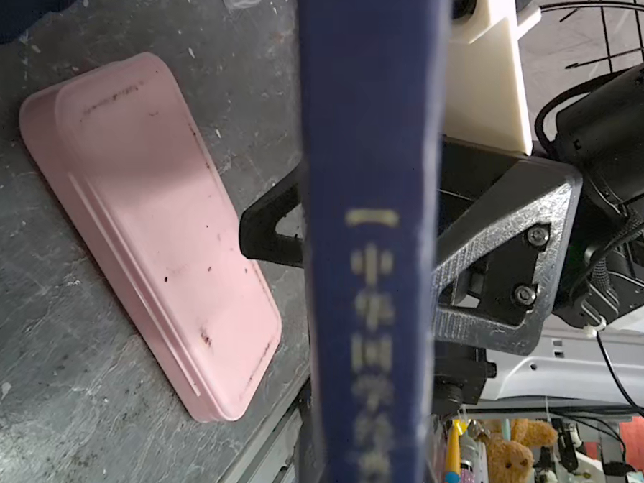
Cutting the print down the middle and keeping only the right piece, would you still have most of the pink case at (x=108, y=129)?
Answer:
no
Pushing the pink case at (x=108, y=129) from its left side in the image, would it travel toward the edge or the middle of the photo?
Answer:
the middle
